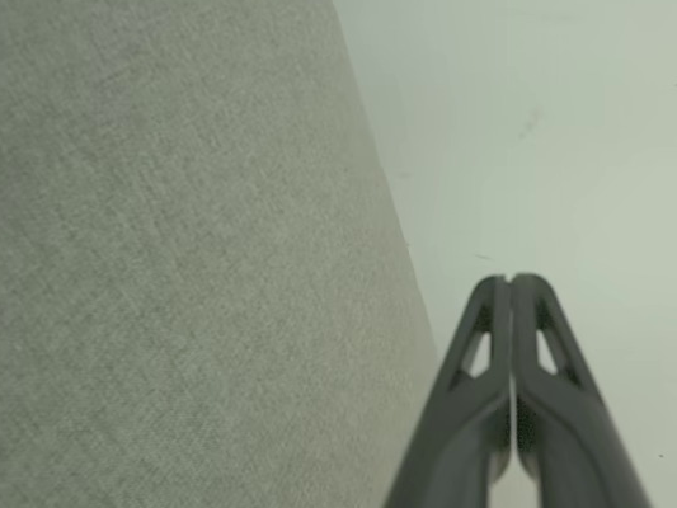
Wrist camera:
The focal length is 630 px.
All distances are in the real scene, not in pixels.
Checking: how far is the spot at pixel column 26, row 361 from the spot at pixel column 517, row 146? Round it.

55 centimetres

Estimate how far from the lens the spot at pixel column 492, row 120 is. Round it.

62 centimetres

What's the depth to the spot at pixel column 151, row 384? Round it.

19 centimetres

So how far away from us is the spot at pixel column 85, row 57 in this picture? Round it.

18 centimetres

